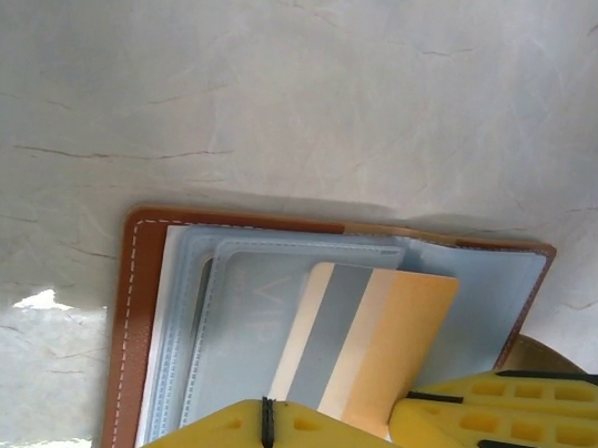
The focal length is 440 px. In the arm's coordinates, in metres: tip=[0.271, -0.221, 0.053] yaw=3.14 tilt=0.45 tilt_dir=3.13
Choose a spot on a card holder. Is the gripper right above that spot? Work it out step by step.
Card holder: pixel (122, 348)
Where the gripper would land: (216, 342)
Offset right in the picture ~ -0.024 m
Offset up in the picture ~ 0.004 m
Picture right, in the arm's axes = (cos(yaw), sin(yaw)) = (cos(3.14), sin(3.14)) = (-1.000, 0.002)
Picture up, in the arm's axes = (-sin(yaw), cos(yaw)) = (-0.002, -1.000)
Move = offset right * picture right + offset up * picture up = -0.024 * (-1.000, 0.002) + 0.004 * (-0.002, -1.000) = (0.024, -0.004) m
New position = tip + move = (0.271, -0.221) + (0.024, -0.004) = (0.295, -0.225) m
Length of the move = sqrt(0.024**2 + (-0.004)**2) = 0.024 m
Lined up (within 0.02 m)? 0.024 >= 0.02, so no
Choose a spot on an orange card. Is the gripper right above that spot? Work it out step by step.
Orange card: pixel (394, 338)
Where the gripper would land: (216, 342)
Offset right in the picture ~ 0.055 m
Offset up in the picture ~ -0.010 m
Picture right, in the arm's axes = (cos(yaw), sin(yaw)) = (cos(3.14), sin(3.14)) = (-1.000, 0.002)
Picture up, in the arm's axes = (-sin(yaw), cos(yaw)) = (-0.002, -1.000)
Move = offset right * picture right + offset up * picture up = 0.055 * (-1.000, 0.002) + (-0.010) * (-0.002, -1.000) = (-0.055, 0.010) m
New position = tip + move = (0.271, -0.221) + (-0.055, 0.010) = (0.216, -0.211) m
Length of the move = sqrt((-0.055)**2 + 0.010**2) = 0.056 m
Lined up (within 0.02 m)? 0.056 >= 0.02, so no
